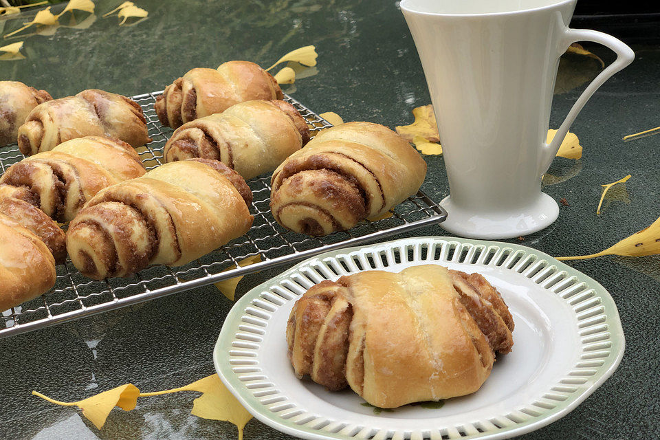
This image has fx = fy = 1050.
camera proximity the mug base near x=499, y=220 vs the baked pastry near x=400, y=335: baked pastry
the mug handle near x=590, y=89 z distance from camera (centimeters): 57.3
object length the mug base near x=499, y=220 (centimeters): 6.8
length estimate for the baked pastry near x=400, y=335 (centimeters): 9.7
